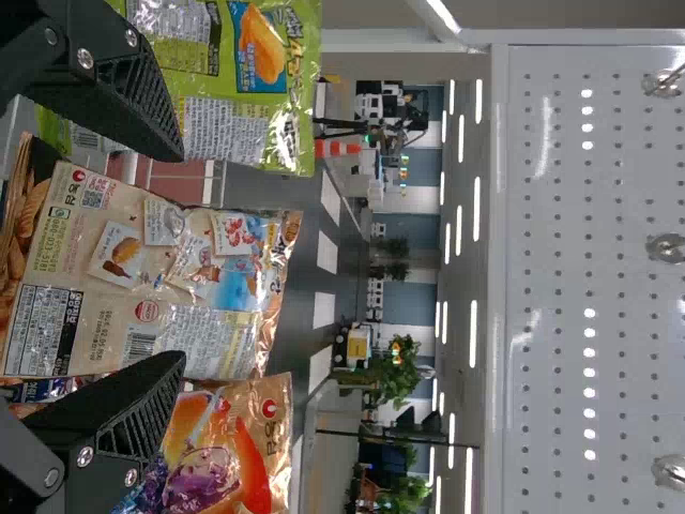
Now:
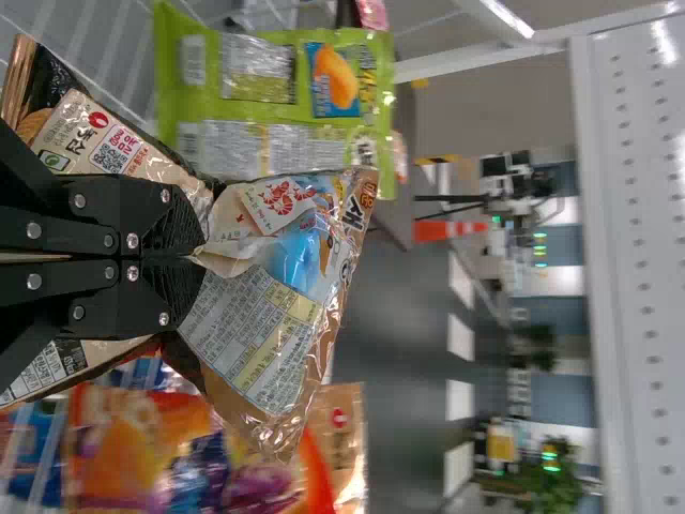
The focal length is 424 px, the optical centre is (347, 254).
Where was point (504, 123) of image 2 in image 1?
hidden
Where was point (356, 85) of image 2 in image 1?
[284, 56]
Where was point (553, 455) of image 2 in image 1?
[398, 351]
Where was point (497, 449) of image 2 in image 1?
[353, 349]
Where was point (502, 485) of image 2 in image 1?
[356, 379]
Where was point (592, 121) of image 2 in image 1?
[504, 135]
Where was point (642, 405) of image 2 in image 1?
[516, 384]
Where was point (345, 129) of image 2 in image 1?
[269, 105]
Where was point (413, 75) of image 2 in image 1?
[340, 47]
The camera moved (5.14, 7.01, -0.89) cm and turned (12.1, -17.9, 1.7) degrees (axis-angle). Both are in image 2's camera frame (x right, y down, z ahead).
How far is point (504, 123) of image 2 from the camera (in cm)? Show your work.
In image 1: hidden, so can't triangulate
Depth ≈ 203.5 cm
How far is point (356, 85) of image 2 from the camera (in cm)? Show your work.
In image 1: (284, 56)
Lens distortion: small
With the camera's turn undone = (284, 56) rotated by (-12.1, 17.9, -1.7) degrees = (414, 157)
Disparity in y = 157 - 85 = 72 px
Pixels from centre = 157 - 254 = -97 px
Depth = (focal length × move down - pixels from centre × move ahead) / disparity = (424 × 7.01 - (-97) × (-0.89)) / 72 = (2972.24 - 86.33) / 72 = 2885.91 / 72 = 40.1 cm
